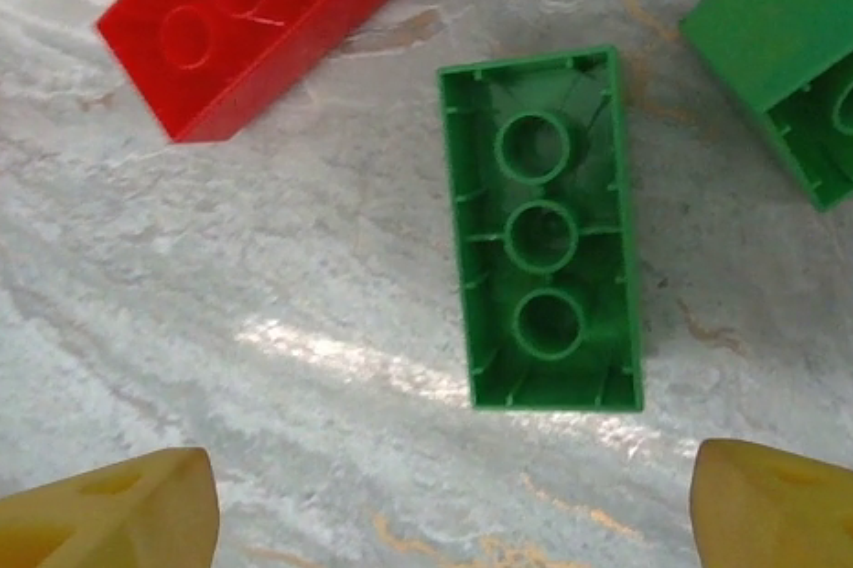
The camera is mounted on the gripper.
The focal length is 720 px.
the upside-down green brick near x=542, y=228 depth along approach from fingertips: 2.0 inches
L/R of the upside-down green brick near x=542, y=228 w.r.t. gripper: right
